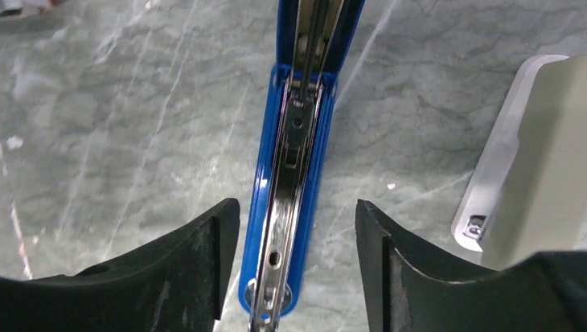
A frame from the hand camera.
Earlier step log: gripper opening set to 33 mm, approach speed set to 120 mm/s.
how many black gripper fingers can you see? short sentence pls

Two black gripper fingers are visible.

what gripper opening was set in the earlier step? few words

33 mm

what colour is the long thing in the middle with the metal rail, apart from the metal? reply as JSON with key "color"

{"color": "blue"}

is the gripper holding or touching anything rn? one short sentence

The gripper doesn't appear to be holding anything; its jaws are open.

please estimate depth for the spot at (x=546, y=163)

13.2 cm

